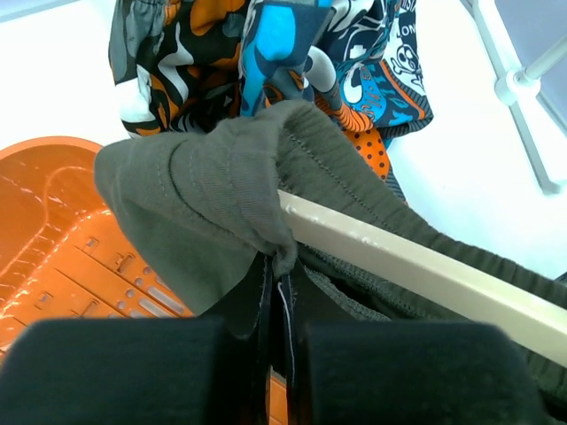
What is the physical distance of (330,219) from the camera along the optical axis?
11.1 cm

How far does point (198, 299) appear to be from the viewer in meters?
0.164

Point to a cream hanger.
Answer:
(416,266)

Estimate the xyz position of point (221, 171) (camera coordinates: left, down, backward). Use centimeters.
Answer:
(2.2, -1.5, -11.8)

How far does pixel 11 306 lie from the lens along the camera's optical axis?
1.248ft

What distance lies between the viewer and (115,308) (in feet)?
1.300

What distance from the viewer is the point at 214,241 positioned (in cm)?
13.3

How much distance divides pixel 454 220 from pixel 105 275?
46.4 cm

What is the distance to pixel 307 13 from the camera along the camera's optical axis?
5.39 inches

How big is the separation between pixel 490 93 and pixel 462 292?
23.15 inches

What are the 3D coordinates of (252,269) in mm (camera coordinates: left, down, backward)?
(11, 18, -115)

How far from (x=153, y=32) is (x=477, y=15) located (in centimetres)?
65.2

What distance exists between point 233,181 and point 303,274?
3.8 cm

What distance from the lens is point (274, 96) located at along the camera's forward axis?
0.150 meters

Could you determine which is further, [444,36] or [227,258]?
[444,36]

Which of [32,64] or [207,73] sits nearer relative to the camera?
[207,73]

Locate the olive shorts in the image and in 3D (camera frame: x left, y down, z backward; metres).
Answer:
[204, 212], at (0.029, -0.001, -0.125)

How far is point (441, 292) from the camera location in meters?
0.100

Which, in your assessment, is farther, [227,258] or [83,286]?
[83,286]
